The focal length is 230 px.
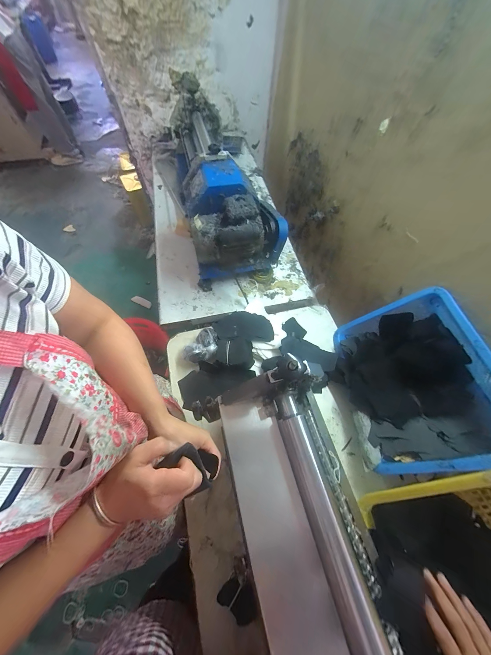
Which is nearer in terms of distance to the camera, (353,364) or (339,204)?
(353,364)

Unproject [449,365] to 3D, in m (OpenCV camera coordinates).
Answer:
(0.468, 0.086, 0.520)

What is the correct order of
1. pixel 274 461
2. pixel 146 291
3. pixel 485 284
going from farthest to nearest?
pixel 146 291
pixel 274 461
pixel 485 284

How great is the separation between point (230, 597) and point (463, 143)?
985mm

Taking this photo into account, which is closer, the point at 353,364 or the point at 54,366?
the point at 54,366

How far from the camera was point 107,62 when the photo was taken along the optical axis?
983 mm

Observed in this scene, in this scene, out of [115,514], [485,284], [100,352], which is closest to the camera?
[115,514]

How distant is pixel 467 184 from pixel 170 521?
37.26 inches

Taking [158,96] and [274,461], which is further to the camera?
[158,96]

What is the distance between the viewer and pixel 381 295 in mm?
766

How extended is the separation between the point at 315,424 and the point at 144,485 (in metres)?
0.332

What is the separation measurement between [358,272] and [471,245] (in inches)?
15.25

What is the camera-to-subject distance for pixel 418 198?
611mm

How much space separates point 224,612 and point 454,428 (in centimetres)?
58.5

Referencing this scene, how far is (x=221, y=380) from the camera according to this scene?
2.015ft

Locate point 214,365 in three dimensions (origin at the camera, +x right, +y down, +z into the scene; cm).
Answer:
(-8.2, 10.1, 61.0)

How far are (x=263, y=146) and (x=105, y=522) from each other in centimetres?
176.1

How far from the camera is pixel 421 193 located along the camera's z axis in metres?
0.596

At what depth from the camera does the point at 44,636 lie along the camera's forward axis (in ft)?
2.666

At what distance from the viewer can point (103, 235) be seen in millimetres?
1893

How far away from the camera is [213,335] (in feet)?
2.122

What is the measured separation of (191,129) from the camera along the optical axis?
0.968m

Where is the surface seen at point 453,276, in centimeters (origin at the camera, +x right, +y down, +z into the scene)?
(48.5, -11.8, 52.8)
